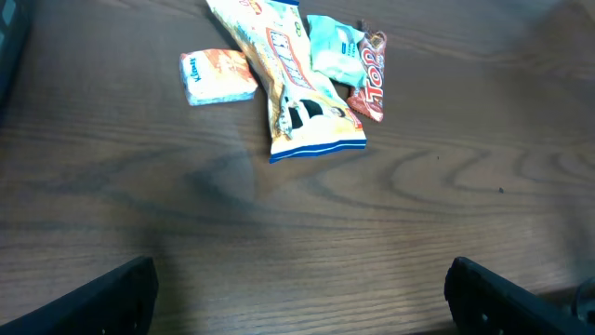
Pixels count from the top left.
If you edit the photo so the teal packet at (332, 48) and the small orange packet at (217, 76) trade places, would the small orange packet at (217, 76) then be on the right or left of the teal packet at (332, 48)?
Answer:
Right
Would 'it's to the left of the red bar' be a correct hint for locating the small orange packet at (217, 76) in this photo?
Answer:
Yes
